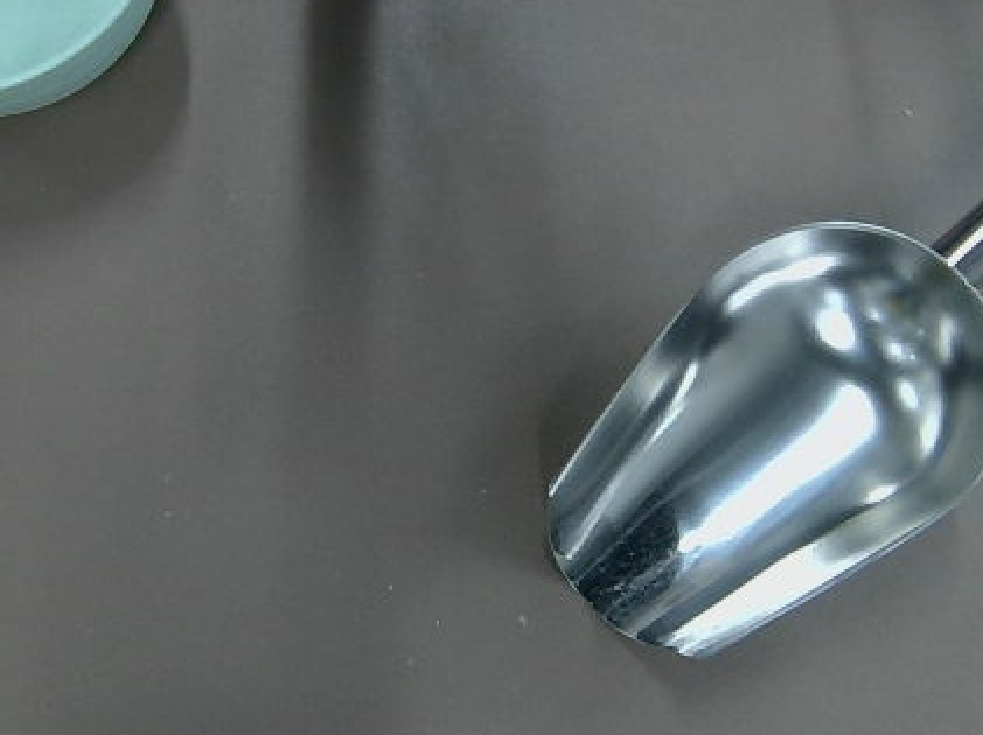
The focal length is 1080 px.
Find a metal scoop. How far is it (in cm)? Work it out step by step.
Position in the image: (820, 404)
Edges: (796, 229), (959, 498)
Size in the image = √((959 − 796)² + (498 − 229)²) = 315 px
Physical size ≈ 9.3 cm
Distance from the camera = focal length × physical size / size in the image = 1080 × 9.3 / 315 = 31.9 cm
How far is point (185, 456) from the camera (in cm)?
36.5
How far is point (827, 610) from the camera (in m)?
0.35
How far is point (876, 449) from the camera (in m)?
0.34
